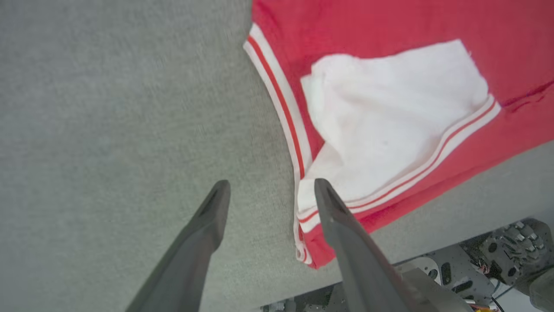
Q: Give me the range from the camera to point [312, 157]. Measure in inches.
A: About 6.6 in.
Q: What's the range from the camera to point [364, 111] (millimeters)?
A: About 155 mm.
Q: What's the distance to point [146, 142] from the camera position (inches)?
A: About 6.3 in.
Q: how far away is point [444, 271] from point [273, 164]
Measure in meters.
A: About 0.478 m.
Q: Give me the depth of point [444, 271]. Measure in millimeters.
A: About 410 mm.
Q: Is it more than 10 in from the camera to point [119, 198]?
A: No.
